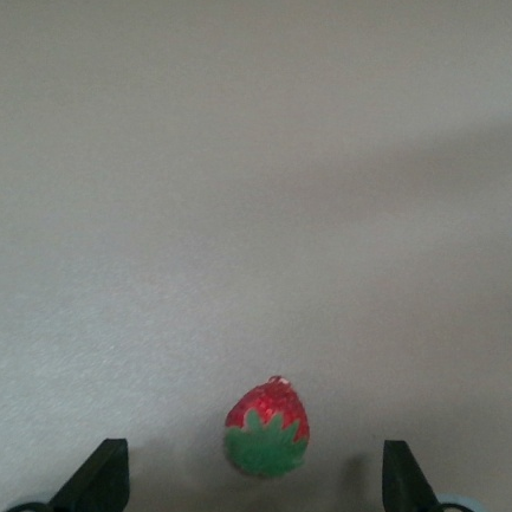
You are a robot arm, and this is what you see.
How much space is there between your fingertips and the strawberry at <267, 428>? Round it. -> That's about 1 centimeter.
